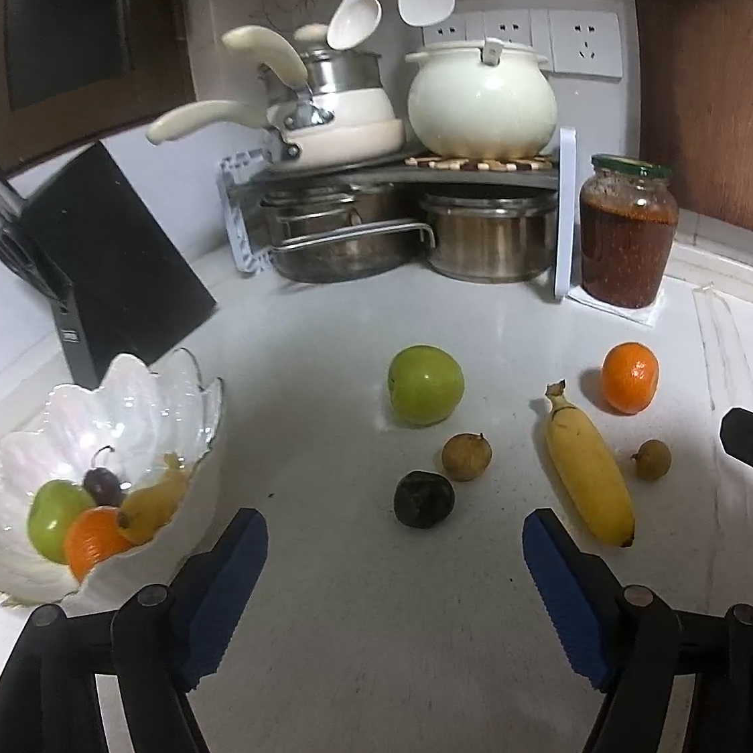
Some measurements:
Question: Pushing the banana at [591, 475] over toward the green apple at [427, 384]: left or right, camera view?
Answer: Left.

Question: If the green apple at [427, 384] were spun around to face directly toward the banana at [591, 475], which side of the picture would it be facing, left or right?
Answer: Right.

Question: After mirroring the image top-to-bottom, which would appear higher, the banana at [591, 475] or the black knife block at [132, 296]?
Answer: The banana.

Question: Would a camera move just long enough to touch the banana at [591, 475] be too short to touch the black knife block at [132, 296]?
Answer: Yes.

